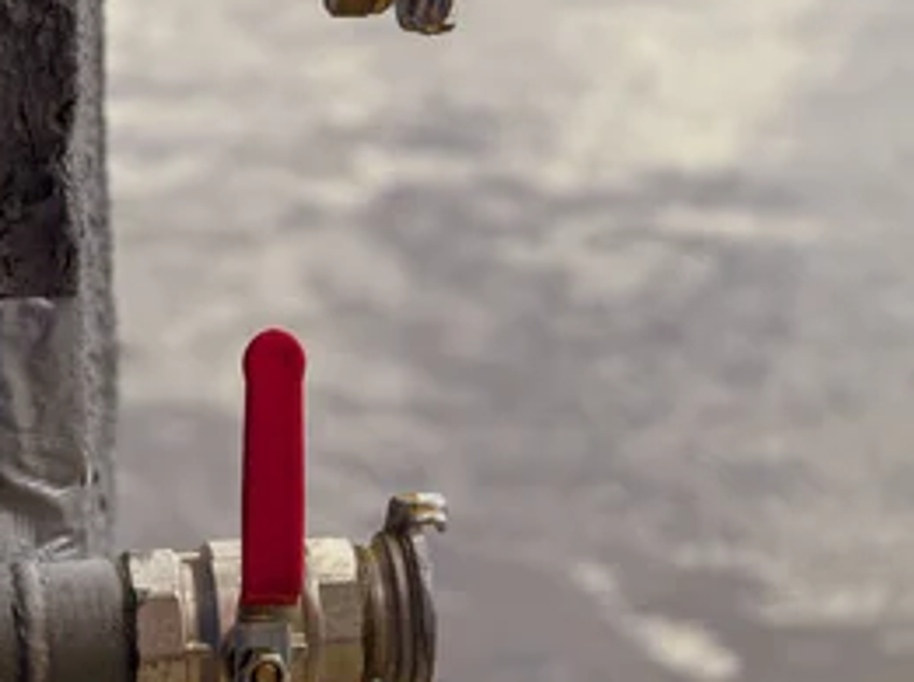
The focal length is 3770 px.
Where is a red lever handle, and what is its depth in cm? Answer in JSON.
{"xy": [271, 470], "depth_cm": 115.6}
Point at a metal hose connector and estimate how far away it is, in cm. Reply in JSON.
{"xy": [404, 610], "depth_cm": 120.8}
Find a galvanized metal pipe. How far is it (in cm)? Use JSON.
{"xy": [106, 631], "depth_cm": 120.2}
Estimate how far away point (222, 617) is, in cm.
120.1
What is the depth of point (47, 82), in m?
1.316
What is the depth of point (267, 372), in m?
1.142
